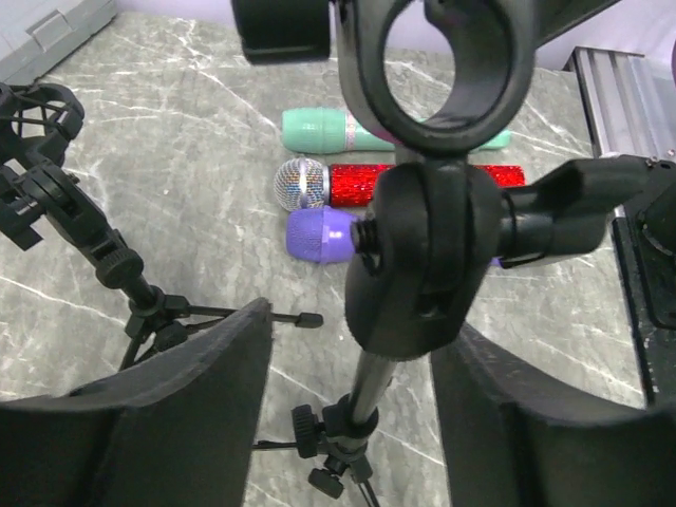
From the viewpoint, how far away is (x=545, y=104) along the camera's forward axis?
0.526m

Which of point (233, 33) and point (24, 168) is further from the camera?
point (233, 33)

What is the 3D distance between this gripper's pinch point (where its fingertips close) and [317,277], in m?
0.252

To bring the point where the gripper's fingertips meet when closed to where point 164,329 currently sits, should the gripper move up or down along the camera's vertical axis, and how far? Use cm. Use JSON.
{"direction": "down", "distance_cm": 3.2}

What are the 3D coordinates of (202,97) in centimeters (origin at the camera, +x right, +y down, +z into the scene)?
(-14.7, -17.0, 50.9)

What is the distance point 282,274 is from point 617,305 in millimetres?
302

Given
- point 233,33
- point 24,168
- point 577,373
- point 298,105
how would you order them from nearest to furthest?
1. point 24,168
2. point 577,373
3. point 298,105
4. point 233,33

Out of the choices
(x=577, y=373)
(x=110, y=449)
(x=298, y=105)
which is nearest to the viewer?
(x=110, y=449)

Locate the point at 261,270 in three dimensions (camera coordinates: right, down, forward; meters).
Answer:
(-0.066, 0.015, 0.403)

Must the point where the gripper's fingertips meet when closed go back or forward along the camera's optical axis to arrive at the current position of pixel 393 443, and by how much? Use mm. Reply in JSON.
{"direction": "forward", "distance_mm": 183}

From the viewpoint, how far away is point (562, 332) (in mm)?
379

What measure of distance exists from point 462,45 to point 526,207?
0.079 ft

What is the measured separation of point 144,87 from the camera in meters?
0.514

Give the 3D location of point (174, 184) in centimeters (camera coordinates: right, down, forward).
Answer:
(-15.5, -6.6, 44.7)

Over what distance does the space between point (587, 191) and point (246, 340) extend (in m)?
0.088

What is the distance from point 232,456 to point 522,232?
8.6 centimetres

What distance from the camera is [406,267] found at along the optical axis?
0.059m

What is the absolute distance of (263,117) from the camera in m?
0.497

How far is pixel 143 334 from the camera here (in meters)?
0.311

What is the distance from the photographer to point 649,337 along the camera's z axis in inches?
14.78

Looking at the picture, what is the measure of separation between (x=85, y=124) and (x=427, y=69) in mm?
384

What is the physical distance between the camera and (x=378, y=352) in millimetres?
81

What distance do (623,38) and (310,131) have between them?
1.465ft

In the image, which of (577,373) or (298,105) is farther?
(298,105)

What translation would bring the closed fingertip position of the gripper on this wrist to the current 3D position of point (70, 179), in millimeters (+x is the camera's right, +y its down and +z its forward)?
(-121, -51, 56)

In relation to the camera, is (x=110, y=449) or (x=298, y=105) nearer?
(x=110, y=449)

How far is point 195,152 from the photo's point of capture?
18.46 inches
